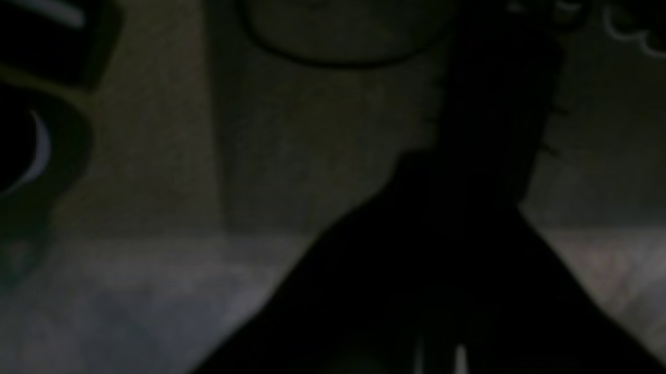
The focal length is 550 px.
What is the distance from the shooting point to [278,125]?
2.187 ft

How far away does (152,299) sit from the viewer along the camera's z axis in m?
0.795

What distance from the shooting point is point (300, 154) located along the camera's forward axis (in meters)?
0.683

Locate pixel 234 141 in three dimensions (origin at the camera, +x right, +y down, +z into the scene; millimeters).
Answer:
(-111, -52, 678)

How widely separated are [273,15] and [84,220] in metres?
0.349

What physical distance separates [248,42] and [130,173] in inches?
8.55

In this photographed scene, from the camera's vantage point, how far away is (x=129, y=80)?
0.645 metres

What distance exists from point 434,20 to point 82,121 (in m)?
0.407

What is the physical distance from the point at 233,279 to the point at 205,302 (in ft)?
0.190

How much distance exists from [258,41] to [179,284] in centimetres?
35.3

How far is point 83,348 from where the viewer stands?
33.03 inches

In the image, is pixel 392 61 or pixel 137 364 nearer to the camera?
pixel 392 61

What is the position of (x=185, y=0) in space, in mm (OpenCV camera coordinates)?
(-145, -188, 601)

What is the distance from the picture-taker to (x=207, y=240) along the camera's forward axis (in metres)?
0.745

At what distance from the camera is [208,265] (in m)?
0.765

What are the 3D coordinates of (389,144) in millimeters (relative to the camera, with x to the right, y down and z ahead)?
(72, -51, 674)

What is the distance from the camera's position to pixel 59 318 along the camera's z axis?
2.659ft

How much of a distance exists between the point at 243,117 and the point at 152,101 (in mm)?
96

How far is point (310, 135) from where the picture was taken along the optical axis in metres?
0.671
